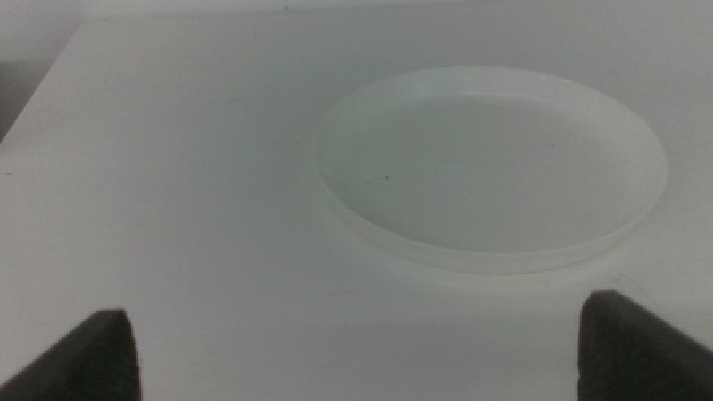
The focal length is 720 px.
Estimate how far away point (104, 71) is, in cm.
54.3
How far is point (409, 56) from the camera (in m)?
0.543
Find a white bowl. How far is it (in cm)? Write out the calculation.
Location: (492, 169)
Edges: (318, 170), (665, 170)
Apparent size = 665 − 318 = 347 px
Actual size ≈ 18.3 cm
Distance = focal length × actual size ÷ apparent size = 720 × 18.3 ÷ 347 = 38.0 cm
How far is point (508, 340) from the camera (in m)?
0.302
